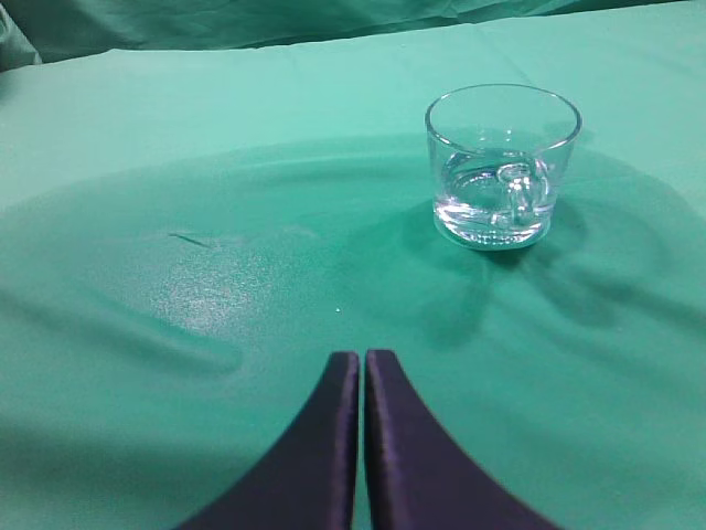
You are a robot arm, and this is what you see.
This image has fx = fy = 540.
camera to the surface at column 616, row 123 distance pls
The depth is 18.2 inches.
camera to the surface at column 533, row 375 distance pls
The depth is 10.7 inches.
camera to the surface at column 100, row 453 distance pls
The depth is 10.2 inches.
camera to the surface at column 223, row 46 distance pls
The depth is 28.3 inches.
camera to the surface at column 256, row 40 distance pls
The depth is 28.3 inches.
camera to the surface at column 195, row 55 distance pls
The depth is 25.4 inches.
